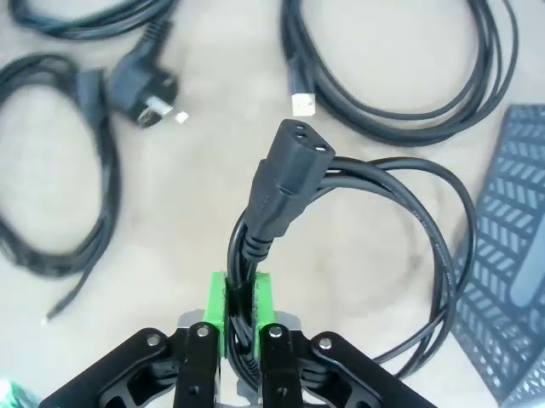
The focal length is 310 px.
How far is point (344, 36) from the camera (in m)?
0.17
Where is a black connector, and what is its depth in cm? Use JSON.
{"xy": [288, 178], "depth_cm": 9.8}
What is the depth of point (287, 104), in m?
0.18
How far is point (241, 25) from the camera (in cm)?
16.4
